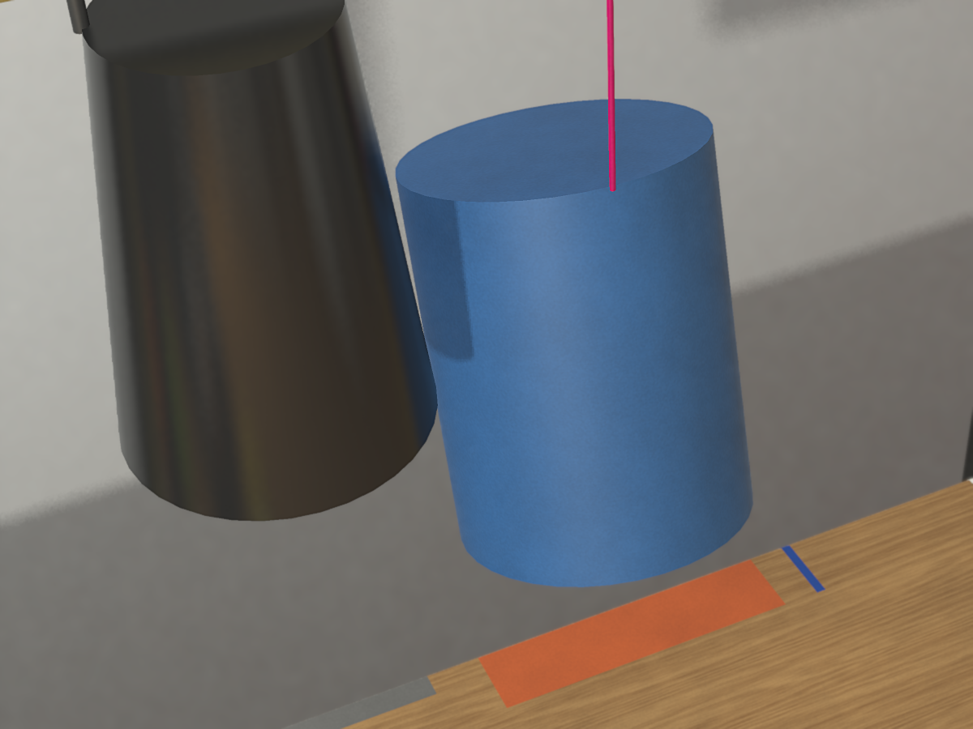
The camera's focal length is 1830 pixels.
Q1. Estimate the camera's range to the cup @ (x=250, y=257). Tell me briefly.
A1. The camera is 35.8 centimeters from the cup @ (x=250, y=257).

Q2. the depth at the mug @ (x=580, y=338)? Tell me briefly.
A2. I'd estimate 43.4 centimeters.

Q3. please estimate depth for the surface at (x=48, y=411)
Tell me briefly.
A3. The surface at (x=48, y=411) sits about 97.0 centimeters away.

